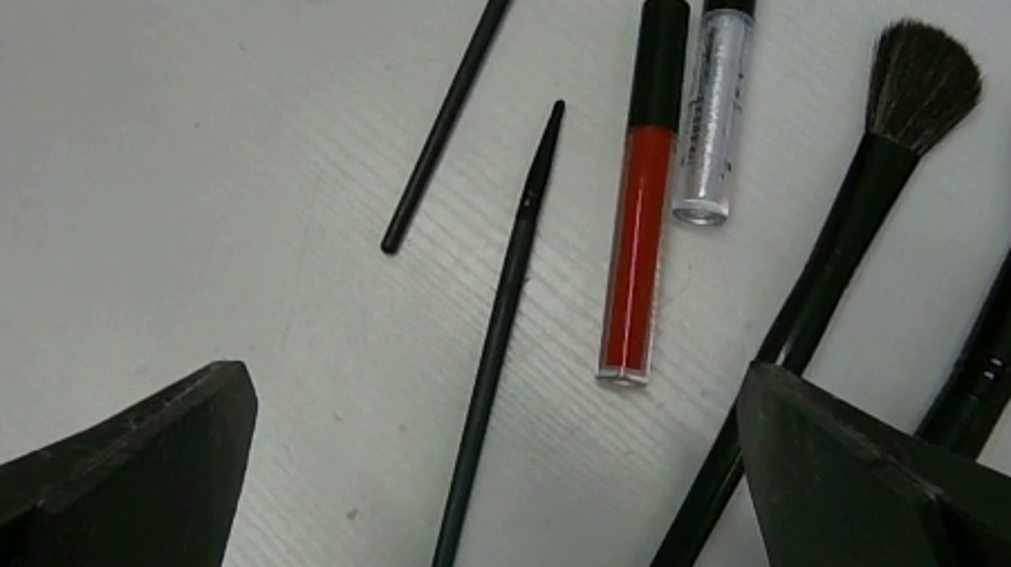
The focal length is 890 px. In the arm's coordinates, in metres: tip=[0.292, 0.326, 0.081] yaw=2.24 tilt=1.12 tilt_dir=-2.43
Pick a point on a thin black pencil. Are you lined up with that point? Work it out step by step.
Thin black pencil: pixel (480, 420)
Where the gripper would land if lowered straight down: (522, 420)
Offset right in the picture ≈ -0.010 m
Offset up in the picture ≈ 0.000 m
Picture right, in the arm's axes = (cos(yaw), sin(yaw)) = (cos(2.24), sin(2.24)) = (-0.620, 0.784)
Picture up, in the arm's axes = (-sin(yaw), cos(yaw)) = (-0.784, -0.620)
Move = offset right × picture right + offset up × picture up = -0.010 × (-0.620, 0.784) + 0.000 × (-0.784, -0.620) = (0.006, -0.008) m
Target = tip + move = (0.292, 0.326) + (0.006, -0.008) = (0.298, 0.318) m
Length of the move = √(0.006² + (-0.008)²) = 0.010 m
Lined up (within 0.02 m)? 0.010 < 0.02, so yes
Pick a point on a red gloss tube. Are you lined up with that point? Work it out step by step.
Red gloss tube: pixel (635, 240)
Where the gripper would land if lowered straight down: (522, 420)
Offset right in the picture ≈ 0.029 m
Offset up in the picture ≈ 0.043 m
Picture right, in the arm's axes = (cos(yaw), sin(yaw)) = (cos(2.24), sin(2.24)) = (-0.620, 0.784)
Picture up, in the arm's axes = (-sin(yaw), cos(yaw)) = (-0.784, -0.620)
Move = offset right × picture right + offset up × picture up = 0.029 × (-0.620, 0.784) + 0.043 × (-0.784, -0.620) = (-0.052, -0.004) m
Target = tip + move = (0.292, 0.326) + (-0.052, -0.004) = (0.240, 0.322) m
Length of the move = √((-0.052)² + (-0.004)²) = 0.052 m
Lined up (within 0.02 m)? 0.052 ≥ 0.02, so no
